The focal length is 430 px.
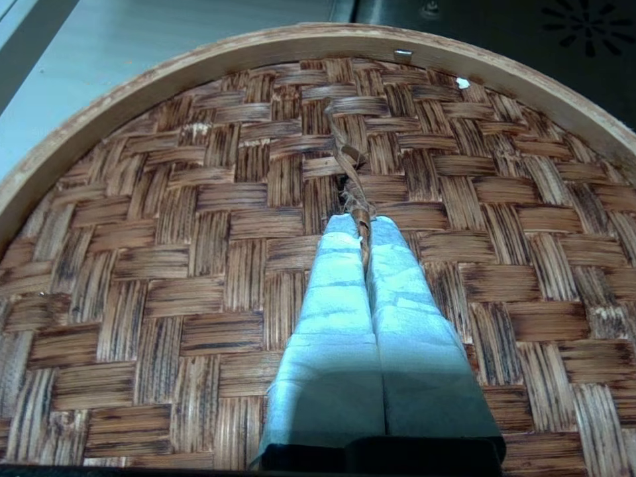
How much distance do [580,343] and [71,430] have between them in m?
0.16

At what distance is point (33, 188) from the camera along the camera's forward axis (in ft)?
0.54

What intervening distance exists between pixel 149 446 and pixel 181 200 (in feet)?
0.29

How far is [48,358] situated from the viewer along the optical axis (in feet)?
0.44

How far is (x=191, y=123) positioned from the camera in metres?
0.19

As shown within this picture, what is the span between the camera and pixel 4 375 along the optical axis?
5.19 inches

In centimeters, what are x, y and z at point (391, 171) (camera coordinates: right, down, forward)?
(3.0, -2.7, 17.2)

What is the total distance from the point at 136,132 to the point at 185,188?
1.59 inches

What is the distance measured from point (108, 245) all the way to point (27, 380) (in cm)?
5.0

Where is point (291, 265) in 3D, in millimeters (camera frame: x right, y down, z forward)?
(-9, 9, 149)

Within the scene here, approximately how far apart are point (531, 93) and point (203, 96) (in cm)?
14.7

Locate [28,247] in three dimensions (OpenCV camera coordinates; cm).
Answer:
(-10.5, 0.3, 15.6)

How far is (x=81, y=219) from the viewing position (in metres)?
0.16

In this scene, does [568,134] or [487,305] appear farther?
[568,134]

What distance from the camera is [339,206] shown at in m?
0.16

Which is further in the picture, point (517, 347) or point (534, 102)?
point (534, 102)

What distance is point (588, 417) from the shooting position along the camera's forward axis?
0.399ft

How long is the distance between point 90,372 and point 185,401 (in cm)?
3.3

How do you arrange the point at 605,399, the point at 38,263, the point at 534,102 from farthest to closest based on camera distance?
the point at 534,102
the point at 38,263
the point at 605,399

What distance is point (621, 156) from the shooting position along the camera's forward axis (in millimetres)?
171

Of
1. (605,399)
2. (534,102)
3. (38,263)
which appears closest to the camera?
(605,399)

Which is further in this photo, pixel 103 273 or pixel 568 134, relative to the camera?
pixel 568 134

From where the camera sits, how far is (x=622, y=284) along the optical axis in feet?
0.48
